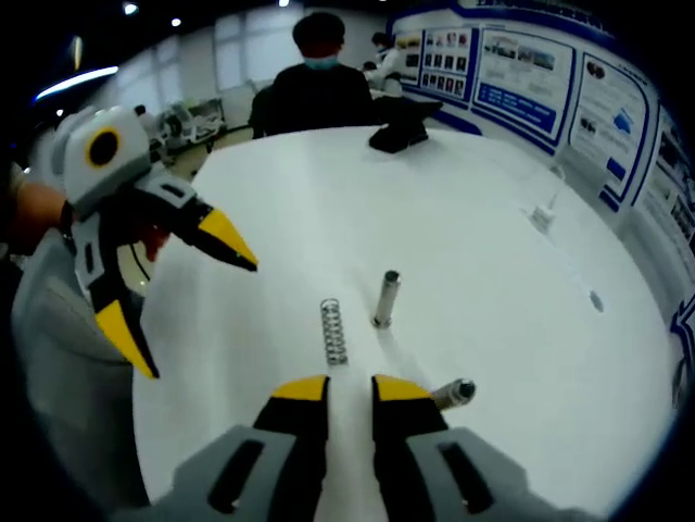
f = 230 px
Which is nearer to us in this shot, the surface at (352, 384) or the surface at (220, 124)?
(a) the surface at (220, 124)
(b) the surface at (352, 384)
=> b
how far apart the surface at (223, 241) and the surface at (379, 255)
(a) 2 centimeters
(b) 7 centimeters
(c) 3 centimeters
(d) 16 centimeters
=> d
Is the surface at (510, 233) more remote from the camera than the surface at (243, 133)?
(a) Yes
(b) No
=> b
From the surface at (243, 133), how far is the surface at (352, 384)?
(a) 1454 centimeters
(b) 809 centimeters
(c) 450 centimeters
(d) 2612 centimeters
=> c
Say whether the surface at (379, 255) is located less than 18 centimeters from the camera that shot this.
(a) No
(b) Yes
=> a
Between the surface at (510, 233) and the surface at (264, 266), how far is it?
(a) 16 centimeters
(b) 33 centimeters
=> b
